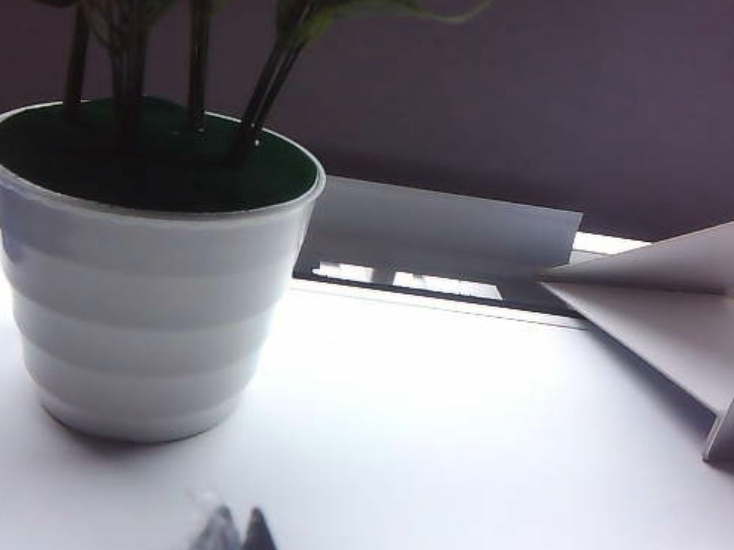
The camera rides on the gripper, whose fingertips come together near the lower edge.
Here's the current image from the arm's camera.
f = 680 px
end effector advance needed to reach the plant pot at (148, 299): 17.8 cm
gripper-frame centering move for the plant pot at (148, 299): left: 5.8 cm / down: 7.3 cm
